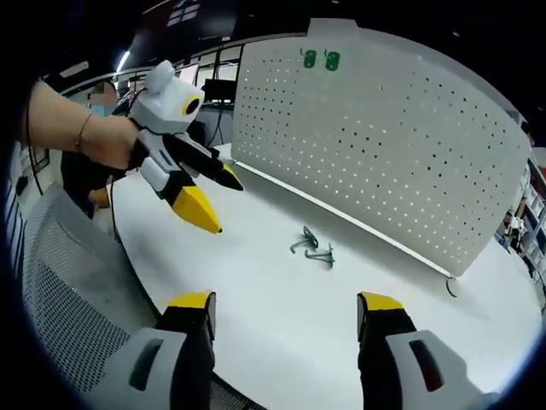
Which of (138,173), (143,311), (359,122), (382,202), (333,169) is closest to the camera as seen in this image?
(143,311)

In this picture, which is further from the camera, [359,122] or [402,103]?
[359,122]

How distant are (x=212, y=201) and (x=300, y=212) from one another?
0.617 ft

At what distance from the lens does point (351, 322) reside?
7.61 inches

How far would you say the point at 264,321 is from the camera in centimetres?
18.4

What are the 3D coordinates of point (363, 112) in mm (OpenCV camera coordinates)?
(146, -178, 271)

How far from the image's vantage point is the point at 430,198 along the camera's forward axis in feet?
0.832

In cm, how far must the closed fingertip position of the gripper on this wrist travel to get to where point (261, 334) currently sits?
10.4

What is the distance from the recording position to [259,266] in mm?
253

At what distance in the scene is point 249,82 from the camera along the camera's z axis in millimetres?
381

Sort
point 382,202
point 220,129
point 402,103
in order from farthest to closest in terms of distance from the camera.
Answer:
point 220,129 > point 382,202 > point 402,103

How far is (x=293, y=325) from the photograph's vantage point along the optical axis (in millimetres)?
186

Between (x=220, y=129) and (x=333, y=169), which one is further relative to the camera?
(x=220, y=129)

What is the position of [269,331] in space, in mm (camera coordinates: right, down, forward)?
(-17, 141, 174)

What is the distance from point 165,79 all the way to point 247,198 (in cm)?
29.5

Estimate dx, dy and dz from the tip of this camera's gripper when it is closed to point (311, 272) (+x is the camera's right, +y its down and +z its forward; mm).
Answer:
(31, 38, 131)

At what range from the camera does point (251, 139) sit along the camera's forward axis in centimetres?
45.8

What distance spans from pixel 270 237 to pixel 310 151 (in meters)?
0.201

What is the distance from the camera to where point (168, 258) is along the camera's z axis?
0.226m

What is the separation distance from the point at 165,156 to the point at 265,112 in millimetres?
324

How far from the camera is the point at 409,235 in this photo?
30.5 centimetres

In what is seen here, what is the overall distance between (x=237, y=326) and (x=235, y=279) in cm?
6.8

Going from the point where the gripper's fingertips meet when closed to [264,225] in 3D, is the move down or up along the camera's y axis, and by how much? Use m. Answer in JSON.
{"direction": "up", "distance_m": 0.026}

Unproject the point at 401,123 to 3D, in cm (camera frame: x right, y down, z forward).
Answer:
(20.4, -15.0, 23.8)

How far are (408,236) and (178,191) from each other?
39.3cm

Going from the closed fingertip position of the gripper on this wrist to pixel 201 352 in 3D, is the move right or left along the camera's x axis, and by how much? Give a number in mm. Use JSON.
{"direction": "left", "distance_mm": 46}

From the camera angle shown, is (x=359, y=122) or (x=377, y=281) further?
(x=359, y=122)
